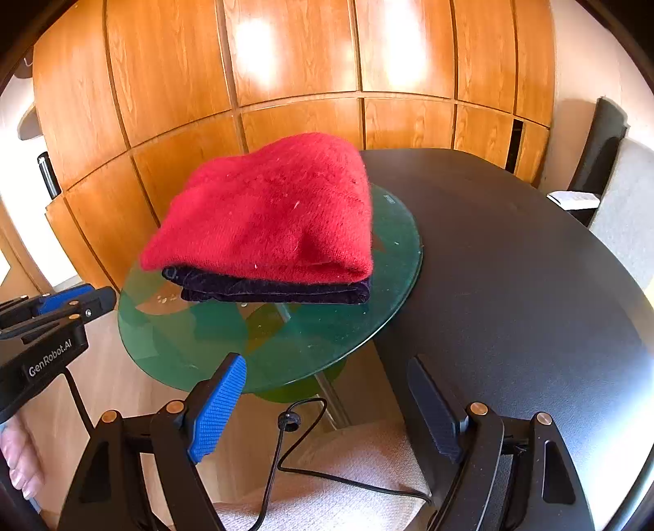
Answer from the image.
How far is point <410, 293> from where the picture was taken?
approximately 0.279 m
How far is point <498, 282> from where the picture was taken?
approximately 0.277 m
How far is point <507, 349> from where the picture was taken?
approximately 0.210 m
